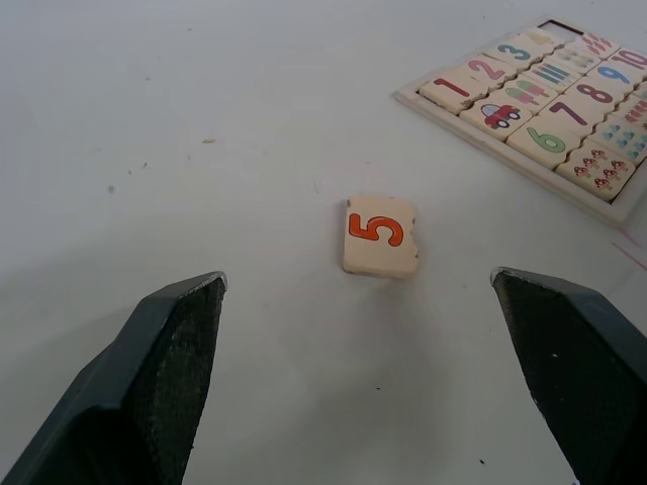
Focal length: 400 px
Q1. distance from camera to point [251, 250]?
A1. The camera is 142 mm from point [251, 250].

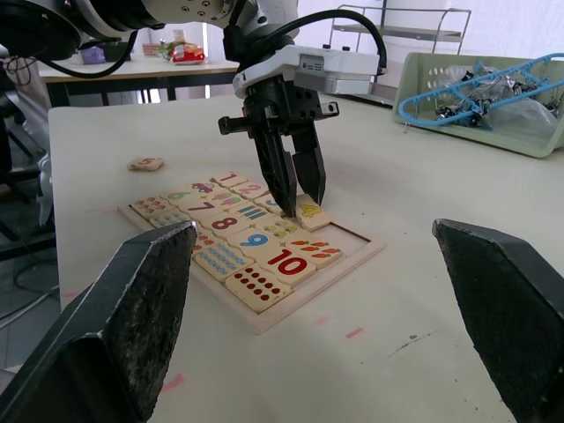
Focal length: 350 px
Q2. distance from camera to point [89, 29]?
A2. The camera is 289 mm from point [89, 29].

